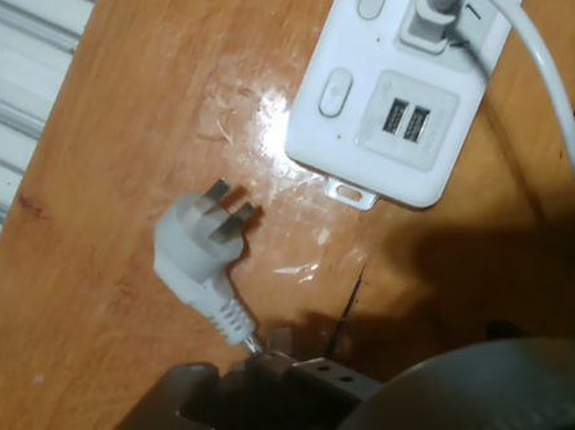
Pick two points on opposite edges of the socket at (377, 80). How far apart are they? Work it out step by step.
Physical span ≈ 6.9 cm
Endpoints: (313, 55), (473, 118)
Span in the image = sqrt((473 - 313)^2 + (118 - 55)^2) = 172 px
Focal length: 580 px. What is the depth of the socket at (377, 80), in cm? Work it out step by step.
Distance from the camera = focal length * physical span / span in the image = 580 * 6.9 / 172 = 23.3 cm
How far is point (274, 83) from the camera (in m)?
0.268
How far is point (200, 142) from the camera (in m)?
0.272
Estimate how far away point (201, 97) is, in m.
0.272
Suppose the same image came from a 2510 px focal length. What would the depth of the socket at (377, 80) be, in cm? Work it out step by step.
Distance from the camera = focal length * physical span / span in the image = 2510 * 6.9 / 172 = 100.7 cm
